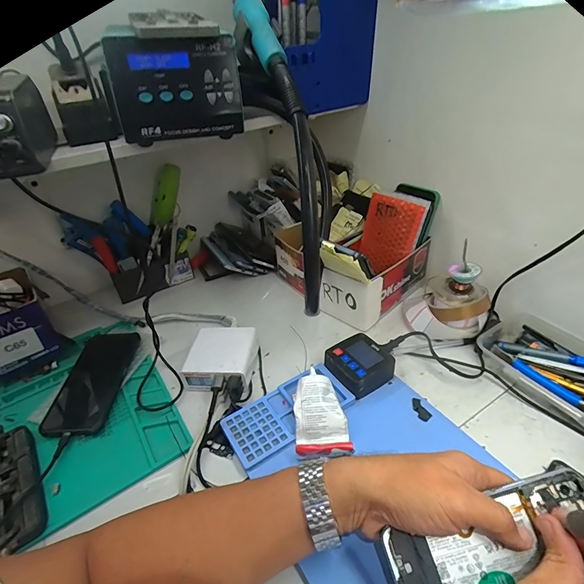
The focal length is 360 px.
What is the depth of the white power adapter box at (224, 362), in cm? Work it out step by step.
Edges: (186, 358), (255, 358)
Actual span ≈ 9.8 cm
Span in the image = 255 − 186 = 69 px
Depth = focal length × actual span / span in the image = 360 × 9.8 / 69 = 51.1 cm
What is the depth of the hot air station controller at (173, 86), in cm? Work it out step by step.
Edges: (111, 87), (241, 87)
Actual span ≈ 18.0 cm
Span in the image = 241 − 111 = 130 px
Depth = focal length × actual span / span in the image = 360 × 18.0 / 130 = 49.8 cm
